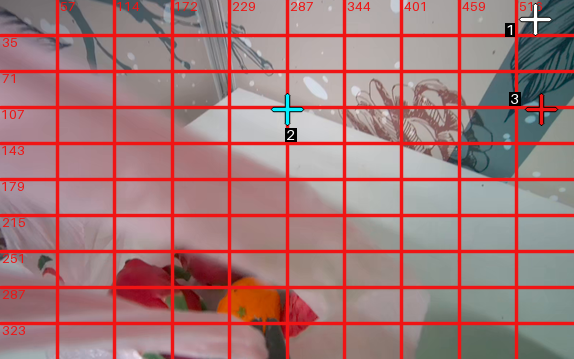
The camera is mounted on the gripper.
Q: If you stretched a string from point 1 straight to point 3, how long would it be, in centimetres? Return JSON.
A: {"value_cm": 11.1}
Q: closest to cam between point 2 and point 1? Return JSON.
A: {"value": "point 1"}
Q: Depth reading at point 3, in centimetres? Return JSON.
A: {"value_cm": 36.8}
